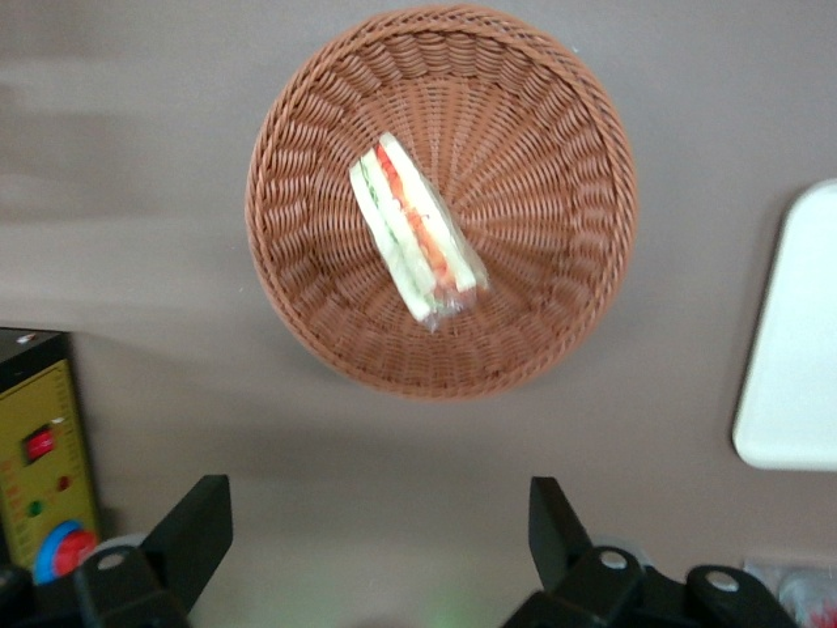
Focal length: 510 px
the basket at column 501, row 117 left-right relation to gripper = right
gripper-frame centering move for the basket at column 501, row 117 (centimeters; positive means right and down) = (8, -17)
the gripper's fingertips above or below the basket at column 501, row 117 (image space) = below
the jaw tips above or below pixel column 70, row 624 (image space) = above
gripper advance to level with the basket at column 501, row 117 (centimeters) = 26
